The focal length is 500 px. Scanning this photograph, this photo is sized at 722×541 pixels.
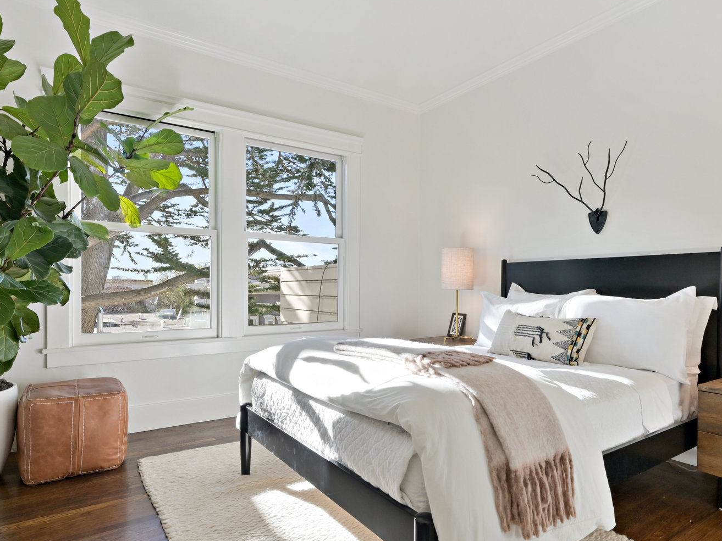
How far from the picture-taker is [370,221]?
4480 millimetres

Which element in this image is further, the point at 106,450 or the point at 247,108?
the point at 247,108

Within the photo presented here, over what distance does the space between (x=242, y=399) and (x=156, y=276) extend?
140 cm

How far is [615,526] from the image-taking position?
76.5 inches

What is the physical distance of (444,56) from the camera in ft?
12.6

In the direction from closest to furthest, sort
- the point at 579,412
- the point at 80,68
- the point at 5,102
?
the point at 579,412 < the point at 80,68 < the point at 5,102

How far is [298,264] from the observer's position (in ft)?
13.8

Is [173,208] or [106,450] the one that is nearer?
[106,450]

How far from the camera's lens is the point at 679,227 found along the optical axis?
9.12 ft

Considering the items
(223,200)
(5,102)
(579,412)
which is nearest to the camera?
(579,412)

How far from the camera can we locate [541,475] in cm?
149

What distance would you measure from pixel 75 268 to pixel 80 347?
51cm

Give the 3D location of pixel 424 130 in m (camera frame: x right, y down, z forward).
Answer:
(0.61, -1.31, 4.80)

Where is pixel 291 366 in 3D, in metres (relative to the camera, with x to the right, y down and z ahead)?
(-0.31, 0.43, 2.22)

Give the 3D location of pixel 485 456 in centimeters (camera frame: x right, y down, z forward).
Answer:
(37, 55, 141)

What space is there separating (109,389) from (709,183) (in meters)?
3.49

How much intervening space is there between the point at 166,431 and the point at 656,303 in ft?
10.2

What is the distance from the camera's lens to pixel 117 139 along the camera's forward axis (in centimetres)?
352

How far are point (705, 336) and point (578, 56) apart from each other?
2010mm

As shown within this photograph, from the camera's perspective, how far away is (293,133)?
4104 mm

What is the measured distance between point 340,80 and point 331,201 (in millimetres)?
988

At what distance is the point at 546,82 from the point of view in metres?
3.60

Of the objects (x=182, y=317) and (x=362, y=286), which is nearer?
(x=182, y=317)
